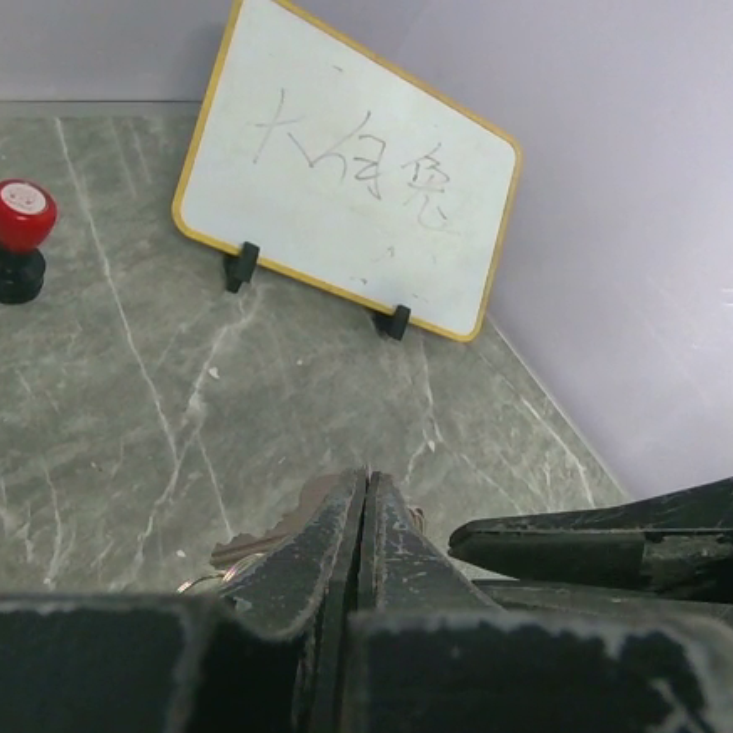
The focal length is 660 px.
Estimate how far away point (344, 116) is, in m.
0.559
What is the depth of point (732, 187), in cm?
59.3
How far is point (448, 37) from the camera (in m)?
0.706
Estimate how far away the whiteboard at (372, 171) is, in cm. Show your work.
Physical size ≈ 29.6 cm
Edges: (204, 106), (505, 223)
Size in the image = √((505 - 204)² + (223 - 106)²) = 323 px
Distance from the camera = focal length × physical size / size in the image = 660 × 29.6 / 323 = 60.5 cm
